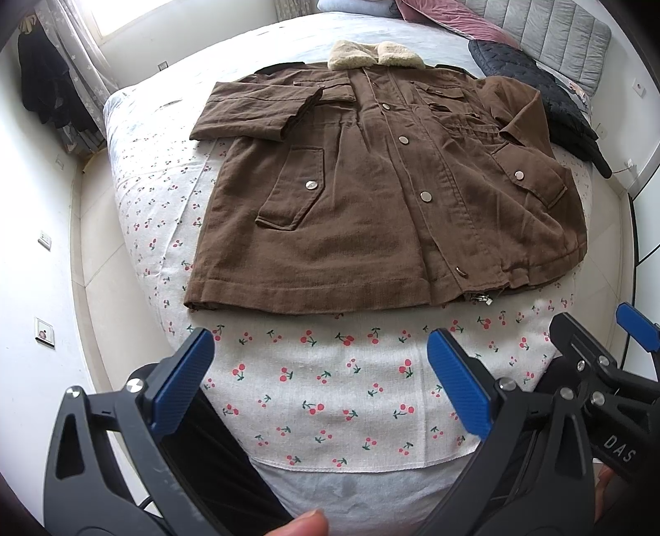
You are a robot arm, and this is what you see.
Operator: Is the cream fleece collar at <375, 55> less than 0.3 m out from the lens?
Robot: no
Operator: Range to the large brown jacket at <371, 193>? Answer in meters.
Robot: 0.287 m
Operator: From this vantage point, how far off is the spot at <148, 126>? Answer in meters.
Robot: 0.464 m
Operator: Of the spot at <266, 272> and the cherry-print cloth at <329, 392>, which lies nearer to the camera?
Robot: the cherry-print cloth at <329, 392>
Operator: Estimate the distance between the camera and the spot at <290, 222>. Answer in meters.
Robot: 0.282 m
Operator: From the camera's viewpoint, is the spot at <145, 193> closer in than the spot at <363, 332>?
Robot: no
